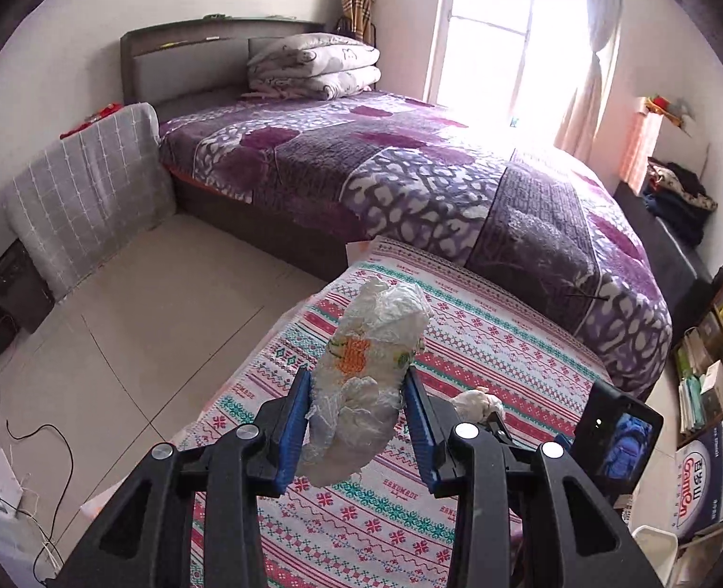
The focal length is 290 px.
Could you figure out which of the spot at 467,219 and the spot at 358,521 is farther away?
The spot at 467,219.
Between the spot at 278,72 and the spot at 269,116, how far is it (millimeters)?
545 millimetres.
How much distance lies between the spot at 149,295 and the spot at 467,219, point to point (millimeters)?
875 millimetres.
The spot at 358,521 from the spot at 225,431, distance (millimeters)?
170 millimetres.
Distance of the spot at 203,210 from the lens (millimeters)?
931 millimetres.
